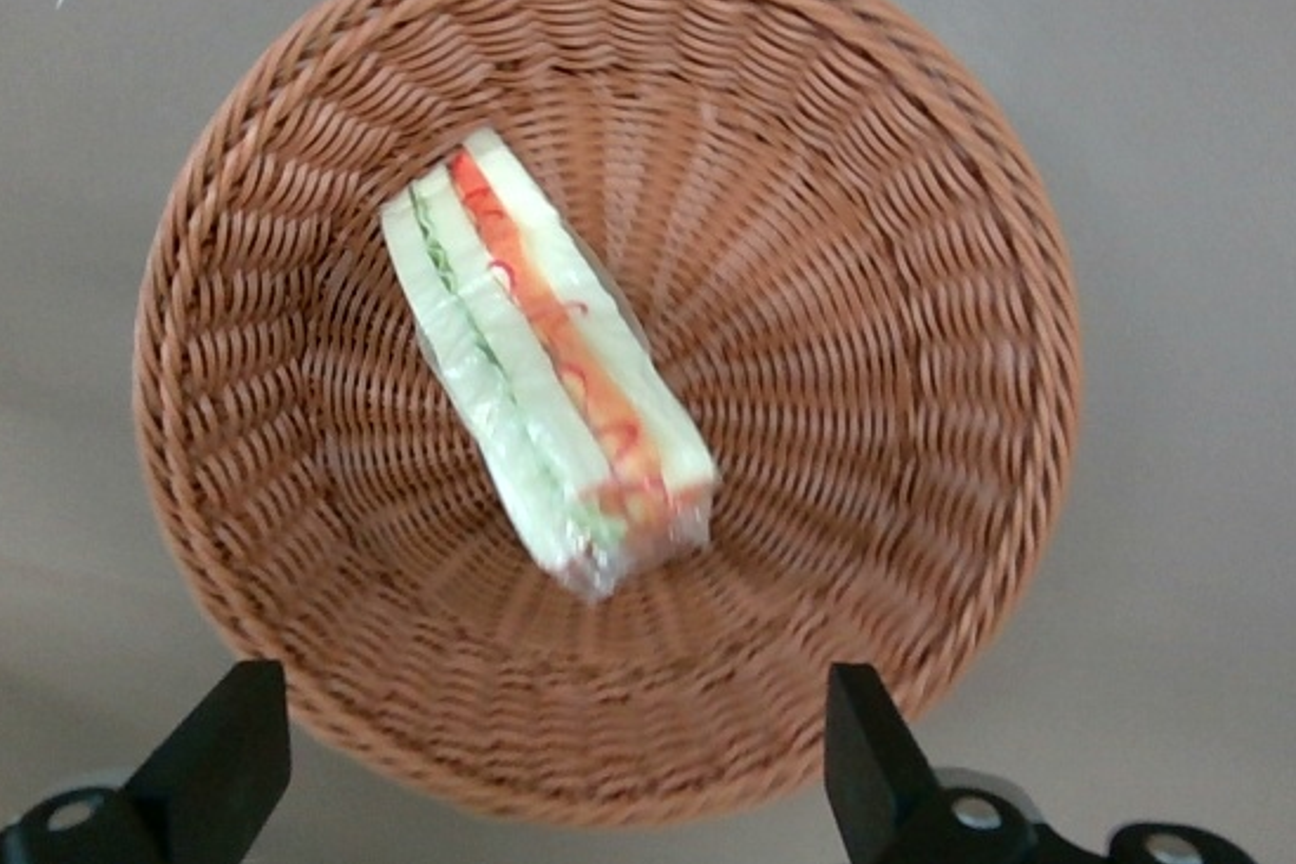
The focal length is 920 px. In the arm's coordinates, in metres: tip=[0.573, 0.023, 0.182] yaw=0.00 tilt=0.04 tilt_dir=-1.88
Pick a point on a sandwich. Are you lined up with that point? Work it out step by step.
Sandwich: at (544, 371)
Going straight down, the gripper lands at: (580, 570)
Offset right in the image ≈ -0.010 m
Offset up in the image ≈ 0.040 m
Image right, in the arm's axes = (cos(yaw), sin(yaw)) = (cos(0.00), sin(0.00)) = (1.000, 0.000)
Image up, in the arm's axes = (-sin(yaw), cos(yaw)) = (0.000, 1.000)
Move = offset right · image right + offset up · image up = -0.010 · (1.000, 0.000) + 0.040 · (0.000, 1.000) = (-0.010, 0.040) m
Target = tip + move = (0.573, 0.023) + (-0.010, 0.040) = (0.563, 0.063) m
Length of the move = √((-0.010)² + 0.040²) = 0.041 m
Lined up (within 0.02 m)? 0.041 ≥ 0.02, so no
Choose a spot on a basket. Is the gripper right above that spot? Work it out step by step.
Basket: at (888, 277)
Going straight down, the gripper lands at: (580, 570)
Offset right in the image ≈ 0.101 m
Offset up in the image ≈ 0.055 m
Image right, in the arm's axes = (cos(yaw), sin(yaw)) = (cos(0.00), sin(0.00)) = (1.000, 0.000)
Image up, in the arm's axes = (-sin(yaw), cos(yaw)) = (0.000, 1.000)
Move = offset right · image right + offset up · image up = 0.101 · (1.000, 0.000) + 0.055 · (0.000, 1.000) = (0.101, 0.055) m
Target = tip + move = (0.573, 0.023) + (0.101, 0.055) = (0.674, 0.078) m
Length of the move = √(0.101² + 0.055²) = 0.115 m
Lined up (within 0.02 m)? 0.115 ≥ 0.02, so no
